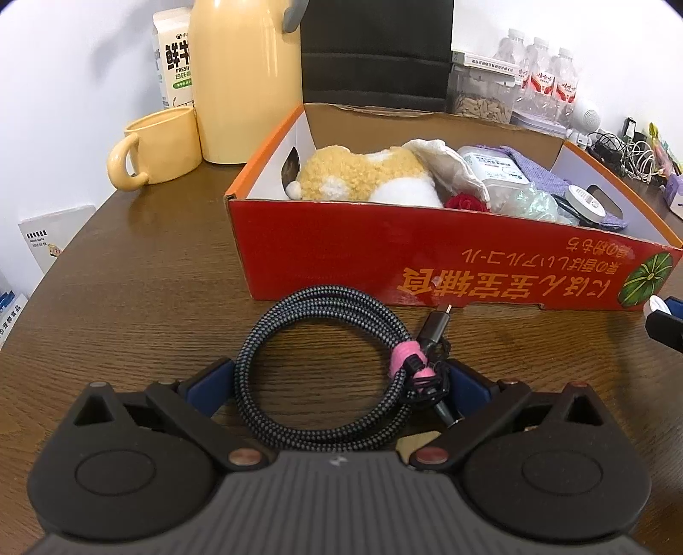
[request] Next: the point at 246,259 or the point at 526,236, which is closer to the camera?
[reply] That would be the point at 526,236.
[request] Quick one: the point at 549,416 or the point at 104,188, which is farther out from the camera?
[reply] Farther: the point at 104,188
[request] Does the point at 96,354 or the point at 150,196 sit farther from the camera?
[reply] Probably the point at 150,196.
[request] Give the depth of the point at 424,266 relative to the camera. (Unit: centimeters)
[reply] Around 16.2 centimeters.
